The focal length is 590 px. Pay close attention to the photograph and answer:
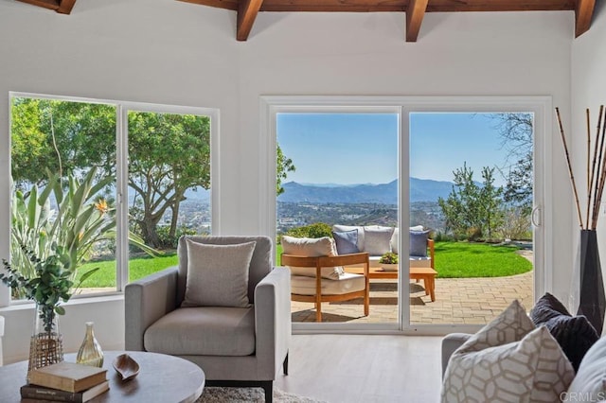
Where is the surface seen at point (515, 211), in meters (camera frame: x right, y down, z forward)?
(1.78, 0.08, 4.95)

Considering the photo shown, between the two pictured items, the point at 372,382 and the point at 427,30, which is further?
the point at 427,30

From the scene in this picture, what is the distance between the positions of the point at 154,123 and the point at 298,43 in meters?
1.34

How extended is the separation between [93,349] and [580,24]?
423 cm

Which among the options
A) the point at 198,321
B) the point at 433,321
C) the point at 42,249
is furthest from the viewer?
the point at 433,321

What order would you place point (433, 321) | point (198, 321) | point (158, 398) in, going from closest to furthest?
point (158, 398)
point (198, 321)
point (433, 321)

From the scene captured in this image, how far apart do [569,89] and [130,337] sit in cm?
387

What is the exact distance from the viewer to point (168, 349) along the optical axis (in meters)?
3.08

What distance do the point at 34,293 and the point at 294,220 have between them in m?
2.97

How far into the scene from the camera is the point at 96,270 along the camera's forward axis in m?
4.43

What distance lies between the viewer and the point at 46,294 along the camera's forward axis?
2.22 meters

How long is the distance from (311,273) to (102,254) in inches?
64.8

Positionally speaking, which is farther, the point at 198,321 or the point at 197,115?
the point at 197,115

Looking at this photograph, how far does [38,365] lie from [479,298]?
144 inches

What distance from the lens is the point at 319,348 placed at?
14.5 feet

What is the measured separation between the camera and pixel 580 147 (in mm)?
4656

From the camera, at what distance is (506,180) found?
4.96 m

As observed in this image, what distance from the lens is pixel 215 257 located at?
3.65 metres

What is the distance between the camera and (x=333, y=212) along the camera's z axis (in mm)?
5020

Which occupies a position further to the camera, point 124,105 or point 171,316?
point 124,105

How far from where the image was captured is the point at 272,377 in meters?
3.06

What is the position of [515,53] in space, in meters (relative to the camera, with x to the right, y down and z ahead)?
(1.73, -1.21, 4.82)

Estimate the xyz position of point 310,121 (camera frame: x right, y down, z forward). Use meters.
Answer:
(0.06, -0.68, 4.99)
